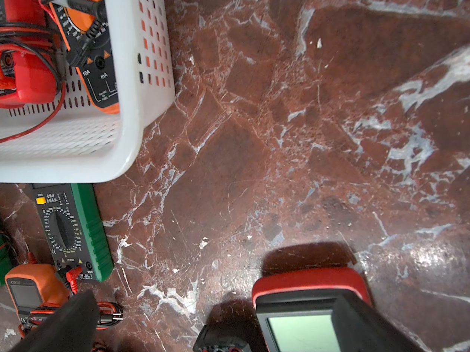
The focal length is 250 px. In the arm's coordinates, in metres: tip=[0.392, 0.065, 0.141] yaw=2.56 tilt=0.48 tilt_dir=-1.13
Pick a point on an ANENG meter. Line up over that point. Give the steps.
ANENG meter: pixel (302, 334)
Going straight down, the gripper lands at: (278, 189)
Offset right in the picture ≈ 0.029 m
Offset up in the picture ≈ -0.097 m
Picture right, in the arm's axes = (cos(yaw), sin(yaw)) = (cos(2.56), sin(2.56)) = (-0.836, 0.549)
Picture up, in the arm's axes = (-sin(yaw), cos(yaw)) = (-0.549, -0.836)
Move = offset right × picture right + offset up × picture up = 0.029 × (-0.836, 0.549) + (-0.097) × (-0.549, -0.836) = (0.029, 0.097) m
Goal = tip + move = (0.392, 0.065) + (0.029, 0.097) = (0.421, 0.162) m
Length of the move = √(0.029² + 0.097²) = 0.101 m
Lined up before moving (within 0.02 m)? 0.101 ≥ 0.02, so no
